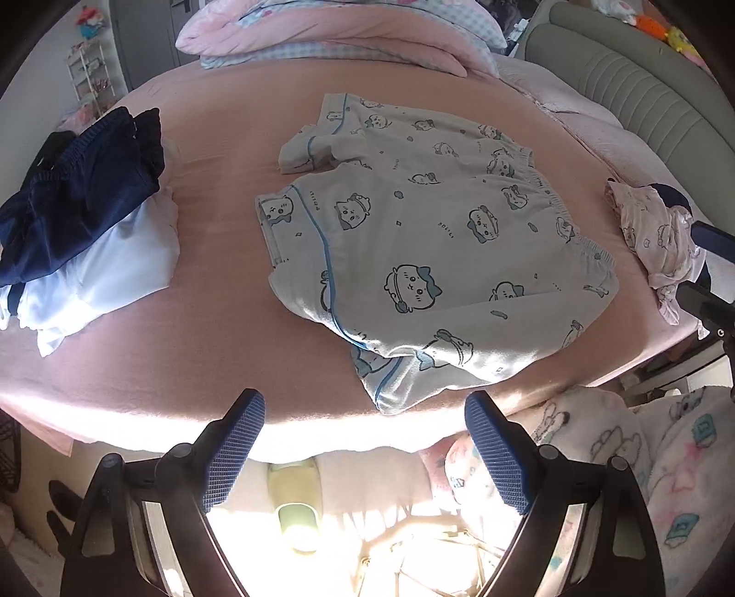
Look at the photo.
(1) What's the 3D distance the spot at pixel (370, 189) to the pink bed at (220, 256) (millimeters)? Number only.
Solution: 139
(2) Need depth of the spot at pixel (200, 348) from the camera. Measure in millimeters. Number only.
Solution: 173
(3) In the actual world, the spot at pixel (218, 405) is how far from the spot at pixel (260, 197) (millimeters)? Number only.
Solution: 175
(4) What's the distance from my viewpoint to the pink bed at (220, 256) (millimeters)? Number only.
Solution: 208
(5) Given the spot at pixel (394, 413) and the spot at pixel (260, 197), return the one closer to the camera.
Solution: spot at pixel (394, 413)
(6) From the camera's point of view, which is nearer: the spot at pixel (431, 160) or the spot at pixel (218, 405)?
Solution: spot at pixel (218, 405)
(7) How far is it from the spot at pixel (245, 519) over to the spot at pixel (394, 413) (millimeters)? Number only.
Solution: 565
